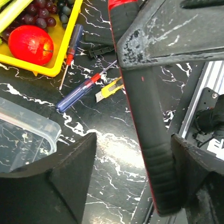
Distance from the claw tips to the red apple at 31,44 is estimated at 30.7 cm.
